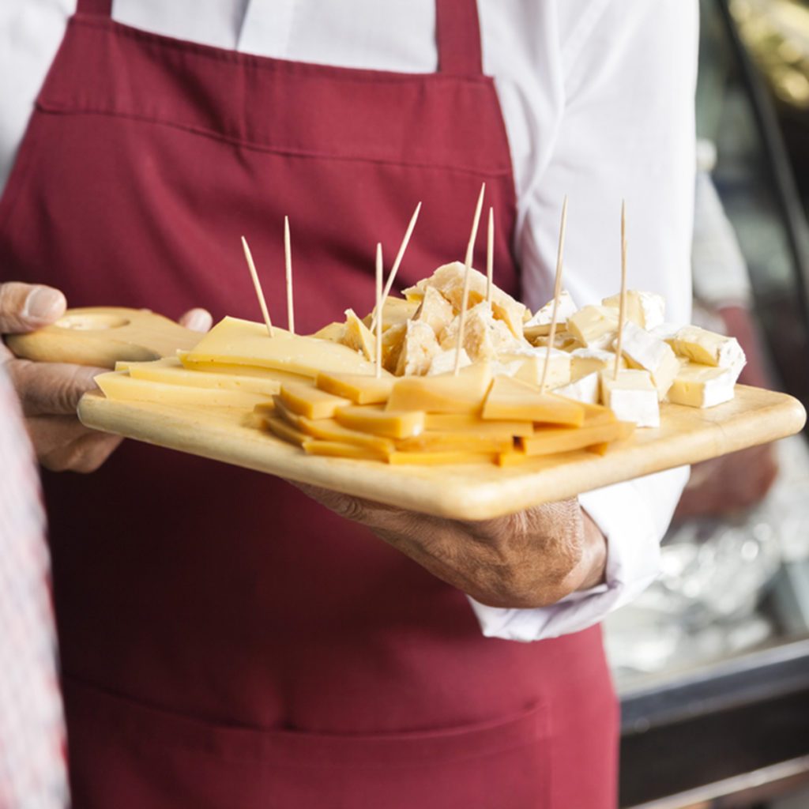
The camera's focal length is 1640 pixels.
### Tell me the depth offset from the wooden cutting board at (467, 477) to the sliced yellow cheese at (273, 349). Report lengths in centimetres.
8.4 centimeters

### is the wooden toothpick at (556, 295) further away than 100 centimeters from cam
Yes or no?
No

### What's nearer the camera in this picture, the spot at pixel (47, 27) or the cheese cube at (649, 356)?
The cheese cube at (649, 356)

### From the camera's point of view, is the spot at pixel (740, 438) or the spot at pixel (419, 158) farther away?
The spot at pixel (419, 158)

